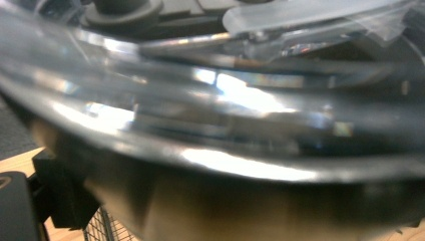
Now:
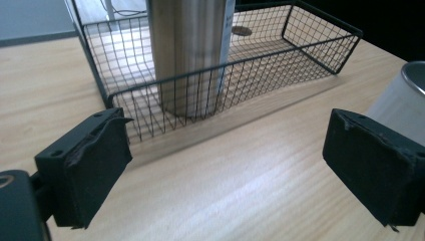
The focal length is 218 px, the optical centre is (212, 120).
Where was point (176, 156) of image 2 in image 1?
out of view
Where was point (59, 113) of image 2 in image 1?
out of view
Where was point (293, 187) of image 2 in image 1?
out of view
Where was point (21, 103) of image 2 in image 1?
out of view
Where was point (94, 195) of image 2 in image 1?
on the gripper
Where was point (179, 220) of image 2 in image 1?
out of view
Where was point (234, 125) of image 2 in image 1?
out of view
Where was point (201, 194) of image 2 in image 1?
out of view
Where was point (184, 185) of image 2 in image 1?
out of view
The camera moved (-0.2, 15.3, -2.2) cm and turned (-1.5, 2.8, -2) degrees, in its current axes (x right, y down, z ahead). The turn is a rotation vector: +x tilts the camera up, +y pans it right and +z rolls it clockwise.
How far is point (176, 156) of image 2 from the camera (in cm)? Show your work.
Match in image 1: out of view, so can't triangulate
Estimated depth ≈ 23.7 cm
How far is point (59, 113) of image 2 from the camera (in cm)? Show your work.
Match in image 1: out of view, so can't triangulate
Estimated depth ≈ 26.2 cm
